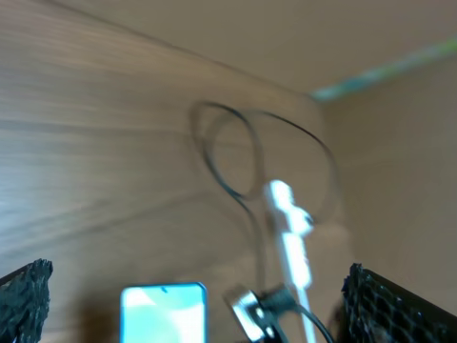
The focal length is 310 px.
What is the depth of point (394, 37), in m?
0.660
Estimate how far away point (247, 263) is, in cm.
54.1
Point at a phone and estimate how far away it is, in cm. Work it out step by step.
Location: (163, 309)
Edge pixels: (121, 312), (206, 312)
Size in the image = 206 − 121 = 85 px
Actual size ≈ 7.5 cm
Distance from the camera = focal length × actual size / size in the image = 310 × 7.5 / 85 = 27.4 cm
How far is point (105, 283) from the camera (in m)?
0.351
